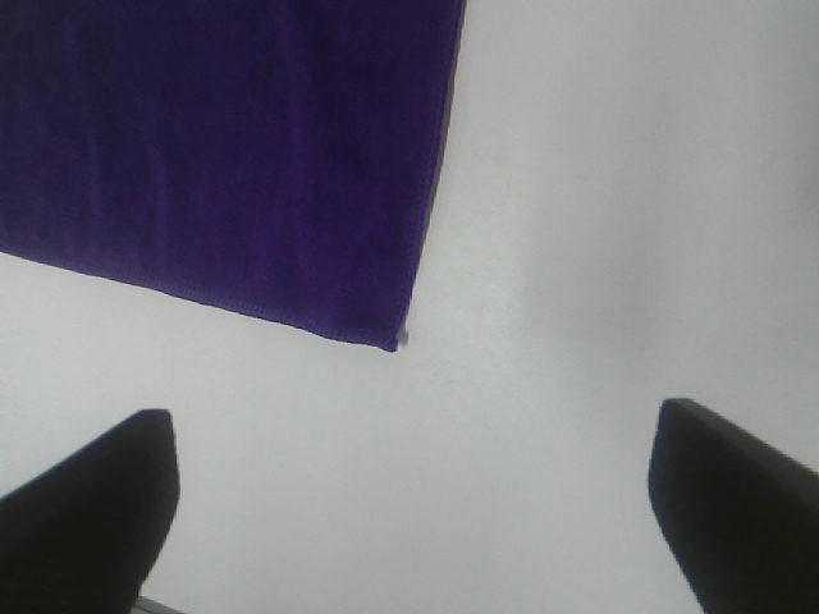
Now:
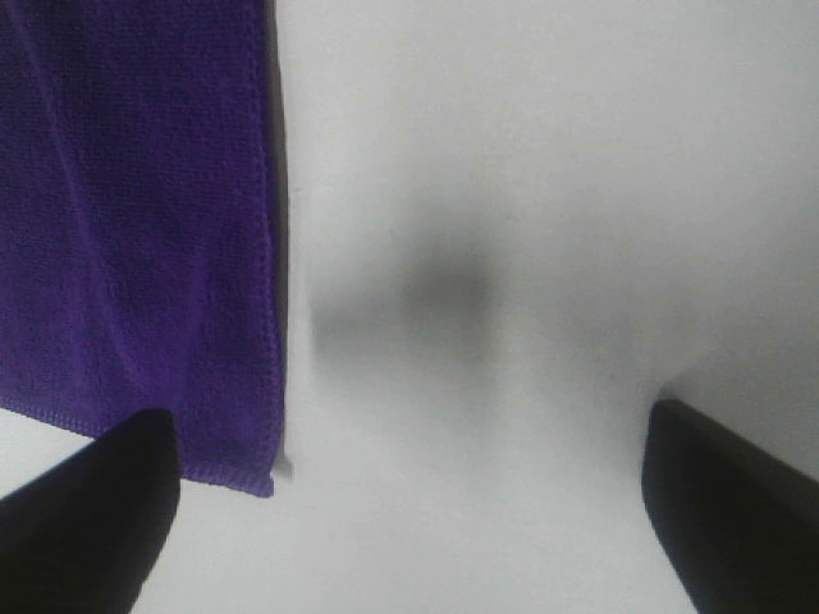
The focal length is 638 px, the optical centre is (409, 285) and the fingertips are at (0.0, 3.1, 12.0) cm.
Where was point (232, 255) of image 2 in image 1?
[402, 189]
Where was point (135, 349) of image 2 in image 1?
[312, 252]
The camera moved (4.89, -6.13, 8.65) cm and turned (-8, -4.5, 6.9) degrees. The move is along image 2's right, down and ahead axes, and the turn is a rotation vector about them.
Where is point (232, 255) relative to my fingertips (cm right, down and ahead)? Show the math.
Same point in image 1: (402, 189)
Lens distortion: small
Corrected for the turn = (402, 189) rotated by (8, 4.5, -6.9) degrees = (435, 94)
Disparity in x = 435 - 232 = 203 px
Pixels from centre = 435 - 409 = 26 px
Depth = (focal length × move right - pixels from centre × move ahead) / disparity = (638 × 4.89 - 26 × 8.65) / 203 = (3119.82 - 224.9) / 203 = 2894.92 / 203 = 14.3 cm
Right of the camera = (x - centre x) × depth / focal length = (232 - 409) × 14.3 / 638 = -4.0 cm
Down from the camera = (y - centre y) × depth / focal length = (255 - 285) × 14.3 / 638 = -0.7 cm
From the fingertips = (right, down, depth) - fingertips = (-4.0, -0.7, 14.3) - (0.0, 3.1, 12.0) = (-4.0, -3.8, 2.3) cm
Between the fingers? no
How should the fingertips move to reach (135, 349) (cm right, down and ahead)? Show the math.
Same point in image 1: (312, 252)
Lens distortion: small
Corrected for the turn = (312, 252) rotated by (8, 4.5, -6.9) degrees = (353, 171)
Disparity in x = 353 - 135 = 218 px
Pixels from centre = 353 - 409 = -56 px
Depth = (focal length × move right - pixels from centre × move ahead) / disparity = (638 × 4.89 - (-56) × 8.65) / 218 = (3119.82 - (-484.4)) / 218 = 3604.22 / 218 = 16.5 cm
Right of the camera = (x - centre x) × depth / focal length = (135 - 409) × 16.5 / 638 = -7.1 cm
Down from the camera = (y - centre y) × depth / focal length = (349 - 285) × 16.5 / 638 = 1.7 cm
From the fingertips = (right, down, depth) - fingertips = (-7.1, 1.7, 16.5) - (0.0, 3.1, 12.0) = (-7.1, -1.4, 4.5) cm
Between the fingers? no
